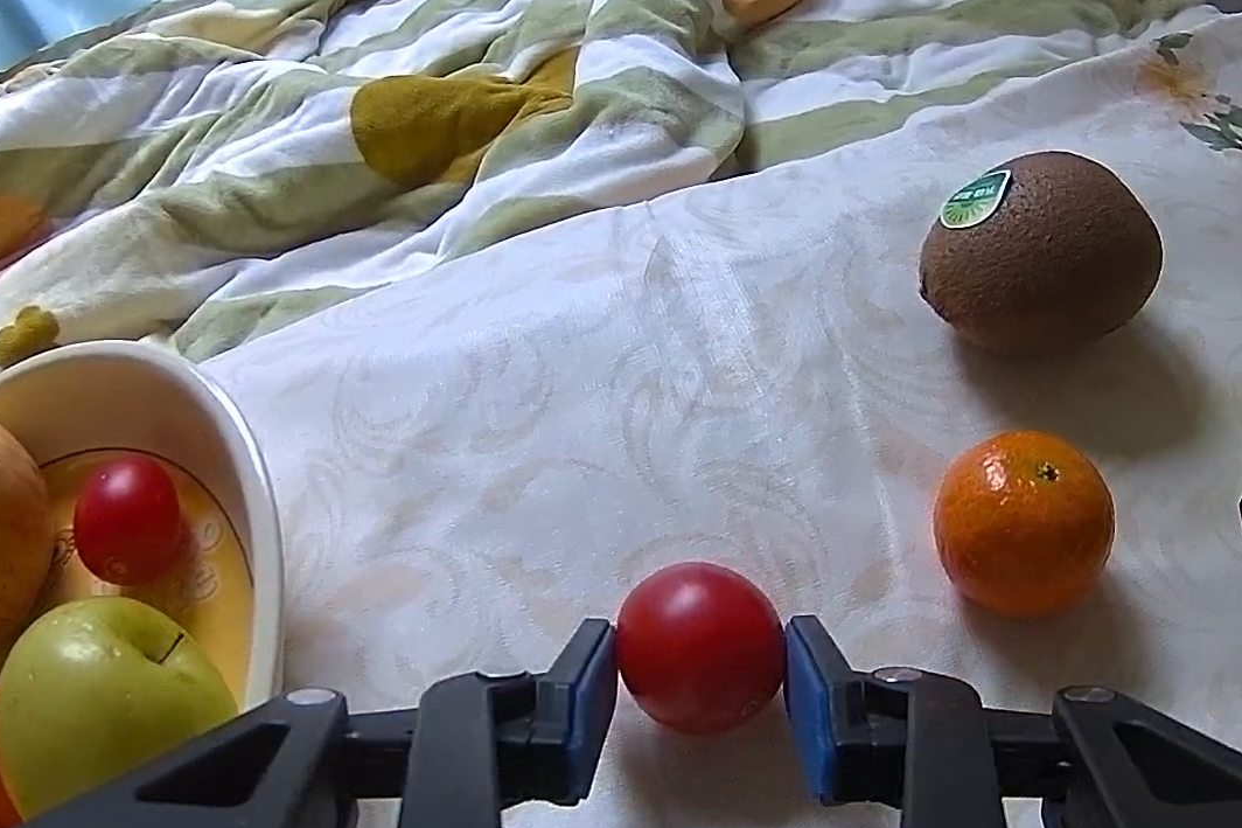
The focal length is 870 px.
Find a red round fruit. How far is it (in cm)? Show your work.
Location: (698, 635)
Edges: (696, 561), (703, 732)
Size in the image = √((703 − 696)² + (732 − 561)²) = 171 px
True size ≈ 2.9 cm
Distance from the camera = focal length × true size ÷ size in the image = 870 × 2.9 ÷ 171 = 14.8 cm
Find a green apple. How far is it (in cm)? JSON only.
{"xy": [102, 683], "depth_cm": 12.2}
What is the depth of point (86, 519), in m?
0.170
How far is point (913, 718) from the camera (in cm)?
9.5
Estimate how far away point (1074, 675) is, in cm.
16.1
